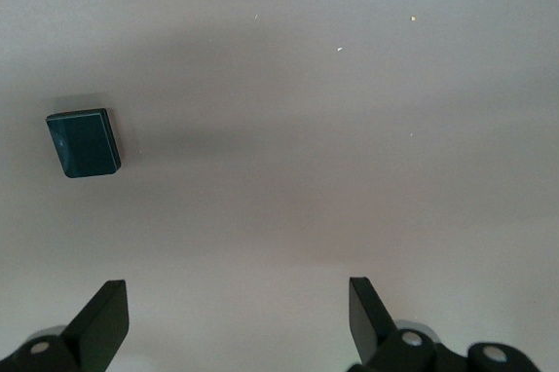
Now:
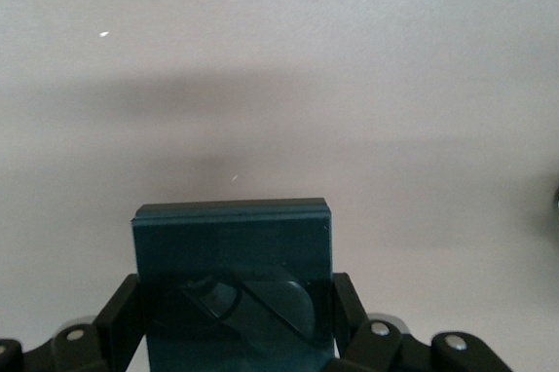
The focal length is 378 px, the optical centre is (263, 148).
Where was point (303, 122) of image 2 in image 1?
[462, 97]
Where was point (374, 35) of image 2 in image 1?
[513, 42]
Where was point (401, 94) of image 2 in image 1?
[526, 77]
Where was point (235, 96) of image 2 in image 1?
[421, 84]
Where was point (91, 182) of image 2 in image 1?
[322, 141]
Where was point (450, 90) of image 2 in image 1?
[558, 72]
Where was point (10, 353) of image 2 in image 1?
on the gripper
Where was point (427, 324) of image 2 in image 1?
[529, 222]
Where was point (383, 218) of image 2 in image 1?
[507, 154]
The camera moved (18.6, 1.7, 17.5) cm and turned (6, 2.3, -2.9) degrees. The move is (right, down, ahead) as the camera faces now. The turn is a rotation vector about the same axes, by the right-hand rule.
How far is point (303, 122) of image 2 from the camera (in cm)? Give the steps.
In image 1: (462, 97)
Lens distortion: small
Corrected for the turn = (462, 97) rotated by (-6, -2.3, 2.9) degrees = (443, 147)
Shift in x = 443 - 303 = 140 px
Pixels from centre = 443 - 263 = 180 px
Depth = (focal length · move right - pixels from centre · move ahead) / shift = (378 · 18.6 - 180 · 17.5) / 140 = (7030.8 - 3150) / 140 = 3880.8 / 140 = 27.7 cm
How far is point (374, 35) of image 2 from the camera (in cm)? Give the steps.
In image 1: (513, 42)
Lens distortion: small
Corrected for the turn = (513, 42) rotated by (-6, -2.3, 2.9) degrees = (491, 97)
Shift in x = 491 - 374 = 117 px
Pixels from centre = 491 - 263 = 228 px
Depth = (focal length · move right - pixels from centre · move ahead) / shift = (378 · 18.6 - 228 · 17.5) / 117 = (7030.8 - 3990) / 117 = 3040.8 / 117 = 26.0 cm
